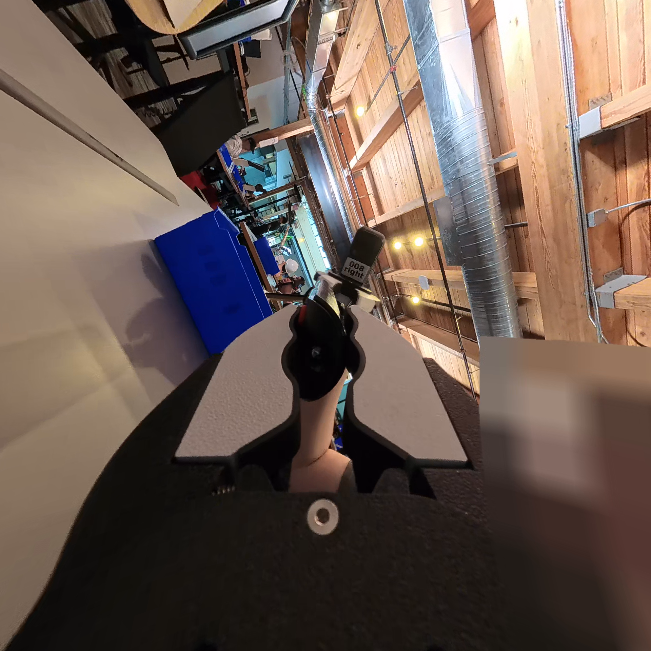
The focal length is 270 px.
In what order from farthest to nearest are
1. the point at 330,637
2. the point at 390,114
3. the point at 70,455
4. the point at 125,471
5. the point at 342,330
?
the point at 390,114 → the point at 70,455 → the point at 342,330 → the point at 125,471 → the point at 330,637

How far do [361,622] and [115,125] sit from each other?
0.609 metres

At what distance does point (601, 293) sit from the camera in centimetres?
214.9

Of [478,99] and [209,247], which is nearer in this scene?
[209,247]

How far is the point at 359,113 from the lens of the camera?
4889 mm

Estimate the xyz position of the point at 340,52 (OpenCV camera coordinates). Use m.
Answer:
(0.262, -4.864, 4.858)

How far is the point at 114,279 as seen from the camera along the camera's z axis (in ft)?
0.859

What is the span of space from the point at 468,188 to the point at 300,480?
2.683 m

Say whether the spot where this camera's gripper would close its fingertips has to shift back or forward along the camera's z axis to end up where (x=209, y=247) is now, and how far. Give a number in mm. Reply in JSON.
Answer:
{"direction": "forward", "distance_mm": 249}

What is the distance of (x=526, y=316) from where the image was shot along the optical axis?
3.350 metres

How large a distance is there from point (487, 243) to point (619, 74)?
1.240 metres

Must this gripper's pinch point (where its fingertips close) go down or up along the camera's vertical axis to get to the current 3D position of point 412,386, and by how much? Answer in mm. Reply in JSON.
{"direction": "down", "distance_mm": 26}

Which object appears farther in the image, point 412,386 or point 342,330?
point 342,330

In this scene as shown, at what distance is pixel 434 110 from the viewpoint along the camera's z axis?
231.0 cm

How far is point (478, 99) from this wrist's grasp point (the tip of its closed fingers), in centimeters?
289.6

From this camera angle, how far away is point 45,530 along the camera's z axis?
5.09 inches

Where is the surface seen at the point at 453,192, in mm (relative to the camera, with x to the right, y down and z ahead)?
(1160, -1210, 2476)

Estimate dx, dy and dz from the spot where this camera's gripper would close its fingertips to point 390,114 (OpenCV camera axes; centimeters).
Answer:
(88.5, -287.5, 359.2)

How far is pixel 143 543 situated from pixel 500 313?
3133mm

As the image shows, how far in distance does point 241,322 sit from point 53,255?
0.236 m

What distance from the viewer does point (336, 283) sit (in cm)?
34.0

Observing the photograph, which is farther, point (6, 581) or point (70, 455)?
point (70, 455)

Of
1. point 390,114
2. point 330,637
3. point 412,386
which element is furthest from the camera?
point 390,114

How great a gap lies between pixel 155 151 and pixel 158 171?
0.071 m

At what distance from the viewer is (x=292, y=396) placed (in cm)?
7.8

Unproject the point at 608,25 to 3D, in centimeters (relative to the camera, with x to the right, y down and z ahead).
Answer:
(184.9, -195.9, 178.5)

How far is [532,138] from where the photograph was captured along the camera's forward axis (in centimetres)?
196.7
